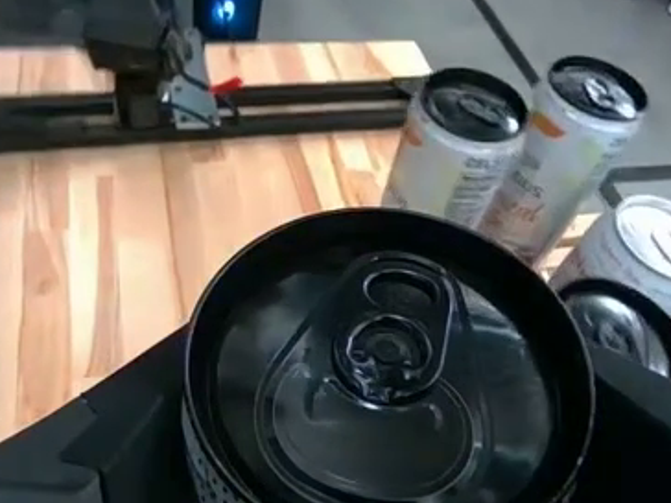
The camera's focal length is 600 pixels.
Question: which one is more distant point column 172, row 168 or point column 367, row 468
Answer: point column 172, row 168

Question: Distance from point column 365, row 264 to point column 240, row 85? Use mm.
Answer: 700

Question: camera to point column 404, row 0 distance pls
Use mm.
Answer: 2632

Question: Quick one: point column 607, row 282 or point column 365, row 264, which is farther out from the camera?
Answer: point column 607, row 282

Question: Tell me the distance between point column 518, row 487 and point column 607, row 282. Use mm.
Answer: 178

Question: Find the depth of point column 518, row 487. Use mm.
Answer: 77

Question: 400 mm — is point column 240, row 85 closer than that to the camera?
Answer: no

